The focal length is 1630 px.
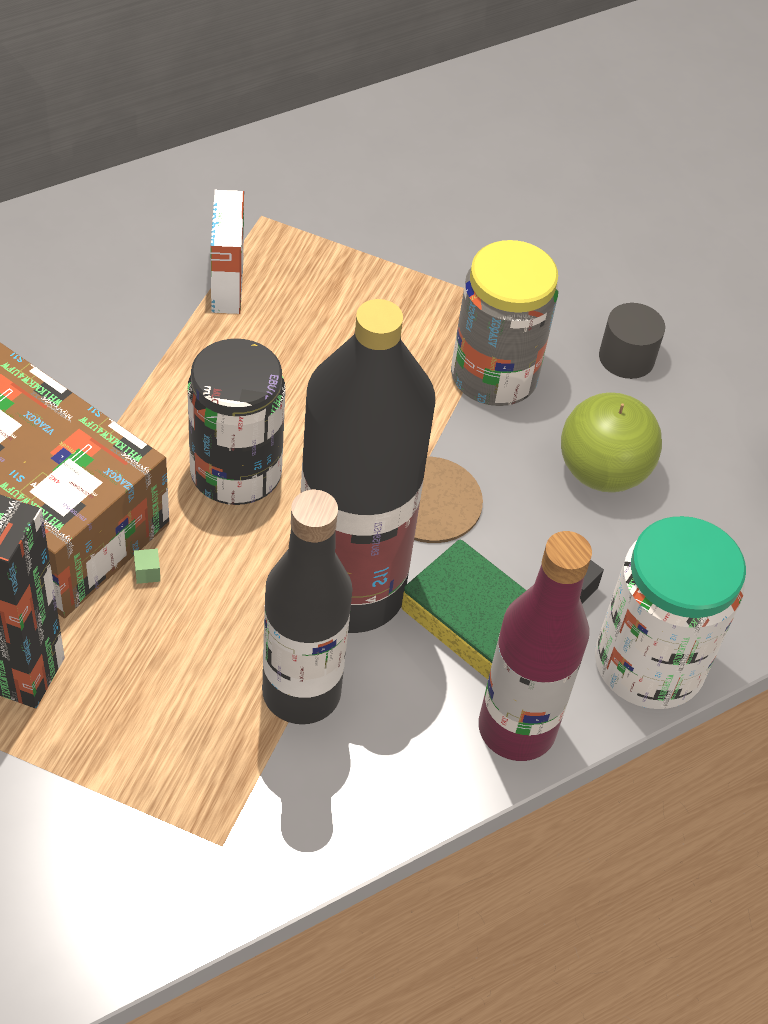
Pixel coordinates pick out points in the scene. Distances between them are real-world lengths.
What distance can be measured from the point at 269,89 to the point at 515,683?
0.784 meters

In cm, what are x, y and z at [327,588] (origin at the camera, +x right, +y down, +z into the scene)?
(-3.8, 5.1, 109.6)

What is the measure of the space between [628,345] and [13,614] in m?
0.597

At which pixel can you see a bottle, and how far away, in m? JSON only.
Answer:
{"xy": [370, 456], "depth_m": 1.093}

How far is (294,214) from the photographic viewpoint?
154.2 centimetres

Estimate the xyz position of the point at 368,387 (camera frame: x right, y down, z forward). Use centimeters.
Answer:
(-1.0, -8.1, 106.6)

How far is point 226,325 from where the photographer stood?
57.15 inches

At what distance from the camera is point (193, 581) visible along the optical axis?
4.225 feet

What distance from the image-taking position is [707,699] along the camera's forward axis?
1.260 meters

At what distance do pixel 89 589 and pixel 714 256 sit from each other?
2.244 feet

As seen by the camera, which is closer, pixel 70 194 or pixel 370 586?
pixel 370 586

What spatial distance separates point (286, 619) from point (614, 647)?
0.264 metres

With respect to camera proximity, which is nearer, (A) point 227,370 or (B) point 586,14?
(A) point 227,370

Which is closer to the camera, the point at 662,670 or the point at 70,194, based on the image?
the point at 662,670

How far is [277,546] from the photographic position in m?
1.314

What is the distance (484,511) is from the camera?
1.351 metres

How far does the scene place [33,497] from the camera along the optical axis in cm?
121.5

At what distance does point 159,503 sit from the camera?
1283mm
